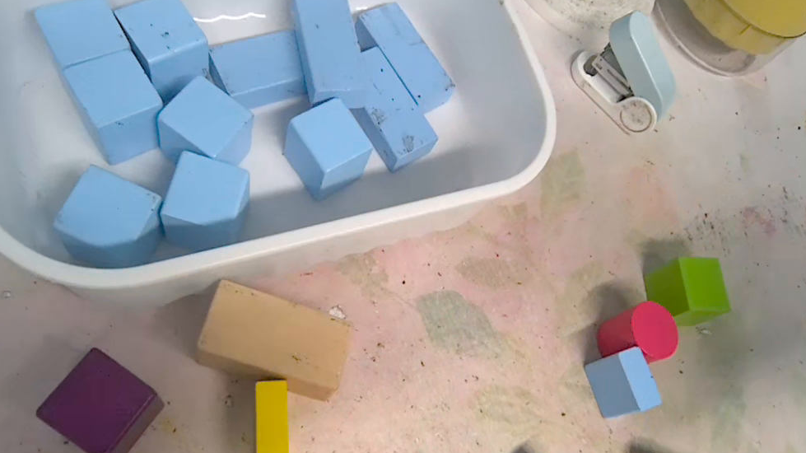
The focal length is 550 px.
A gripper closing on the purple cube needs an opening of about 3.3 centimetres.
The estimated width of the sky-blue block near <165, 36> is 3.0 centimetres.
Along the camera's viewing axis, the purple cube is 20.3 centimetres out.
